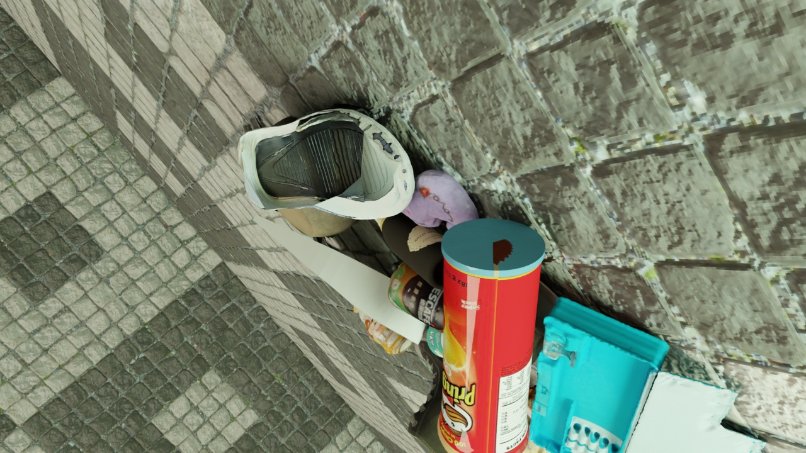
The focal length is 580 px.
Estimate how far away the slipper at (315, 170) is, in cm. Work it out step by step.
Edge pixels: (239, 163), (411, 164)
True span across the view ≈ 17.7 cm
Apparent span = √((411 − 239)² + (164 − 163)²) = 172 px
Depth = focal length × true span / apparent span = 580 × 17.7 / 172 = 59.7 cm
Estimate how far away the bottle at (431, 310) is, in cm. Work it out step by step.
Edge pixels: (392, 273), (549, 311)
True span across the view ≈ 16.6 cm
Apparent span = √((549 − 392)² + (311 − 273)²) = 162 px
Depth = focal length × true span / apparent span = 580 × 16.6 / 162 = 59.4 cm
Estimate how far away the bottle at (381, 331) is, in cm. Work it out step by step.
Edge pixels: (353, 309), (411, 345)
True span across the view ≈ 11.2 cm
Apparent span = √((411 − 353)² + (345 − 309)²) = 68 px
Depth = focal length × true span / apparent span = 580 × 11.2 / 68 = 95.5 cm
